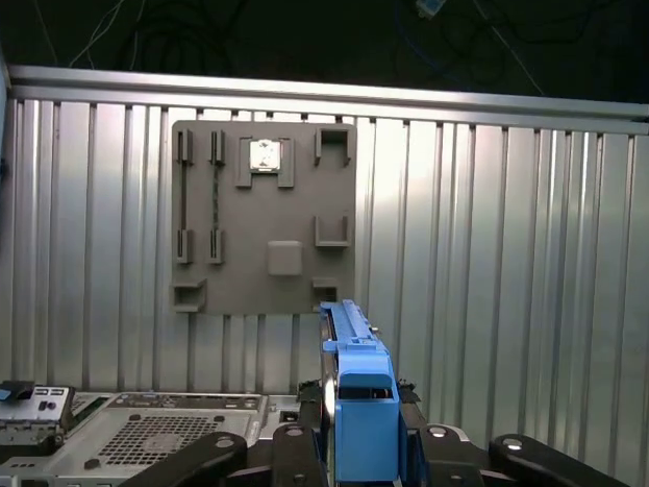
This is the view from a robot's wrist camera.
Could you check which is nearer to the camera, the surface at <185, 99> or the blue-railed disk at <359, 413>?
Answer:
blue-railed disk at <359, 413>
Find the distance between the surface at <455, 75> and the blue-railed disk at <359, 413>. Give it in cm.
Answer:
139.9
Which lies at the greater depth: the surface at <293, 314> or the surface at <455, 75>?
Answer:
surface at <455, 75>
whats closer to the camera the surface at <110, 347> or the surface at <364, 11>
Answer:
surface at <110, 347>
